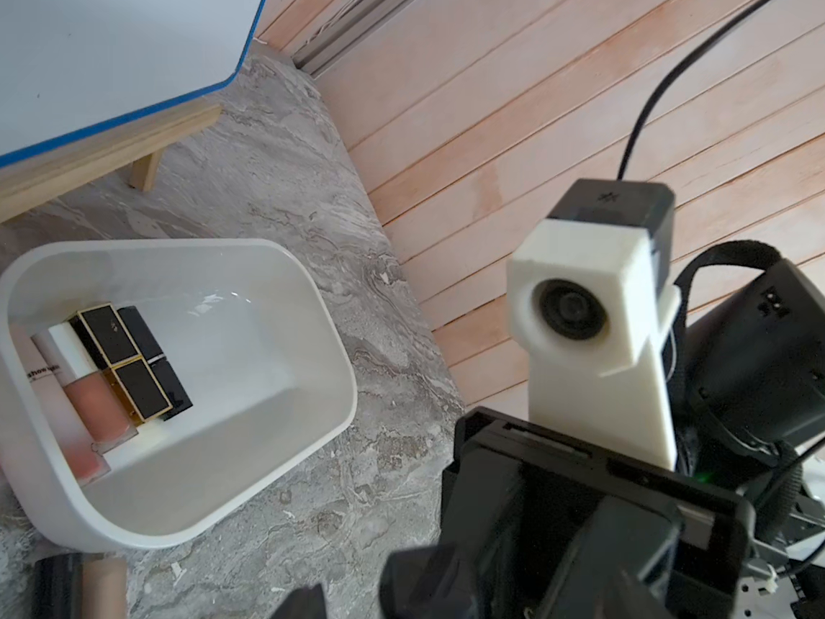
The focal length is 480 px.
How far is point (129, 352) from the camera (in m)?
0.304
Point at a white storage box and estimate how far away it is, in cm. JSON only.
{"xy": [230, 305], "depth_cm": 41.2}
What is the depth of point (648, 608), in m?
0.082
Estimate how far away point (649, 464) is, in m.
0.149
